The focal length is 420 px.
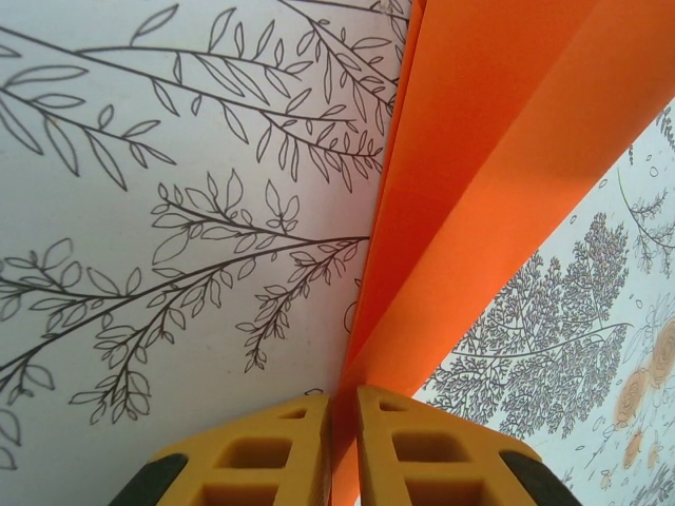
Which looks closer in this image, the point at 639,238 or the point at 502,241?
the point at 502,241

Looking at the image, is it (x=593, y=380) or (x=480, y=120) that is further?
(x=593, y=380)

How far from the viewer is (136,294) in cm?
6.7

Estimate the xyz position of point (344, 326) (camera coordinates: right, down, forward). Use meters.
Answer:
(0.003, 0.016, 0.092)

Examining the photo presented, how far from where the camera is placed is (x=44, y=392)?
0.06 meters

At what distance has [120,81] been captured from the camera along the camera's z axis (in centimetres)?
6.0

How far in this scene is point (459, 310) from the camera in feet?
0.33

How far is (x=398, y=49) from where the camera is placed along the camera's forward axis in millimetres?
87

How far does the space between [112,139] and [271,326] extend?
4.3 cm

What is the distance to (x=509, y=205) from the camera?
94 mm

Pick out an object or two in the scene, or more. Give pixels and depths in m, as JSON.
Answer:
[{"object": "paper", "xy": [496, 138], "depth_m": 0.086}]

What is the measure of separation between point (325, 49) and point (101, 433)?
0.256ft

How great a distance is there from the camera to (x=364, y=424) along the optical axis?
7.2cm

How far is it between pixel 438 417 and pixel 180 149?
0.06m

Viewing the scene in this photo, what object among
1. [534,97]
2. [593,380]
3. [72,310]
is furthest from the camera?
[593,380]

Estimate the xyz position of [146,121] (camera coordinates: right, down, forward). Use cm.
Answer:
(-2.9, -2.0, 6.3)

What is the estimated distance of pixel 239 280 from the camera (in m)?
0.08

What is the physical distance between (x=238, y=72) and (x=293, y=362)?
2.21 inches
